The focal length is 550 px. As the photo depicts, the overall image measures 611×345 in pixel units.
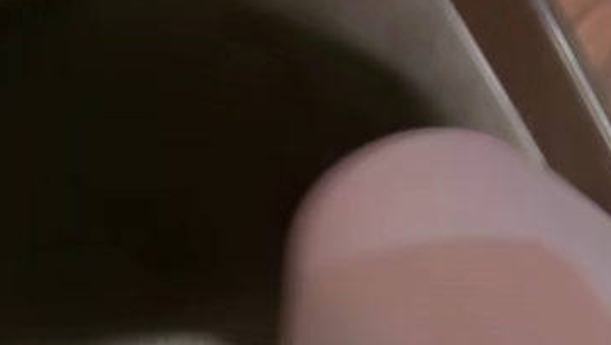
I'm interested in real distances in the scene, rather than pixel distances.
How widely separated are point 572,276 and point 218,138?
0.08m

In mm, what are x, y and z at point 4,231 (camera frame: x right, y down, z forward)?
(-57, 11, 106)

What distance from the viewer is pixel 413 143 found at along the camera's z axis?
0.13 meters

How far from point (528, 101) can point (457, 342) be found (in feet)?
0.22

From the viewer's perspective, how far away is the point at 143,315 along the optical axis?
116 millimetres

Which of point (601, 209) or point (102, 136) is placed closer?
point (102, 136)

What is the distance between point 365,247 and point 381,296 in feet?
0.04

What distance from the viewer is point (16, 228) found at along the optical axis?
0.349ft

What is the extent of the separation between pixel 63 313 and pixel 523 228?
98 millimetres

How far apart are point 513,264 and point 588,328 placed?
0.062 feet

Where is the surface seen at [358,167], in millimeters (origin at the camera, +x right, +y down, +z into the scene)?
(12, -1, 125)

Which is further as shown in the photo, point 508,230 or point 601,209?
point 601,209

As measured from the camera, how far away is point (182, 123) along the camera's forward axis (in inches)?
4.45

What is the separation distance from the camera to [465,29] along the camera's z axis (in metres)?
0.13

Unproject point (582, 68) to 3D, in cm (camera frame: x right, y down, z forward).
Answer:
(6.4, -2.4, 12.7)

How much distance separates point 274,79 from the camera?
0.12 m

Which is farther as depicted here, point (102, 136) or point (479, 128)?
point (479, 128)

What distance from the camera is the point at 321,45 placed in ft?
0.39

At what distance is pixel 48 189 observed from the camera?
107 millimetres

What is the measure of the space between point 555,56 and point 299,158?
0.213 ft

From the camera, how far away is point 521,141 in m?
0.14
